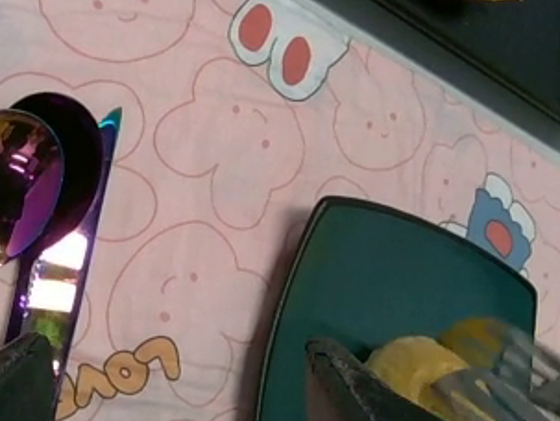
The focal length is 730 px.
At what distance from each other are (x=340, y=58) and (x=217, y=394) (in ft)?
0.57

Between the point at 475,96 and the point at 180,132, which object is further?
the point at 475,96

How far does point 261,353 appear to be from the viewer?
0.31 meters

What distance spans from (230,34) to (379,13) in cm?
9.9

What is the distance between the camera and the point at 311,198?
0.34 m

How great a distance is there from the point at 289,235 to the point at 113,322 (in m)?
0.10

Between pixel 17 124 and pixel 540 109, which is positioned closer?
pixel 17 124

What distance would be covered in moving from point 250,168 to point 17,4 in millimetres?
116

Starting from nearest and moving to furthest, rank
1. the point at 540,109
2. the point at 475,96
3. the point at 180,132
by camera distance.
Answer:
the point at 180,132 → the point at 475,96 → the point at 540,109

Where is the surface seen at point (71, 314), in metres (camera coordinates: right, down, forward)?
(-0.076, 0.038, 0.256)

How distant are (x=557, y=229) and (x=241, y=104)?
0.25 meters

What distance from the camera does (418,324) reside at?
0.36m

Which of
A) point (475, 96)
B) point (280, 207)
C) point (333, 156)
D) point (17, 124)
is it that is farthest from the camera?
point (475, 96)

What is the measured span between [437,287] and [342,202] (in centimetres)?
7.7

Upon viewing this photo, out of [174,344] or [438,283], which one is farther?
[438,283]

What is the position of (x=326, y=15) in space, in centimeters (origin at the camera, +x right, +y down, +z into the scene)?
(2.1, -9.3, 36.1)

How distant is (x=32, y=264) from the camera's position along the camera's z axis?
248 millimetres

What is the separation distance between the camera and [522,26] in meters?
0.47

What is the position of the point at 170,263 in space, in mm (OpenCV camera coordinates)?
(-44, 21, 286)

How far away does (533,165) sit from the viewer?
0.47 metres

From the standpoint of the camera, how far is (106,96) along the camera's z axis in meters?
0.28

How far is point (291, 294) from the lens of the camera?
0.996 ft

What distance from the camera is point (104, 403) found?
0.26 m
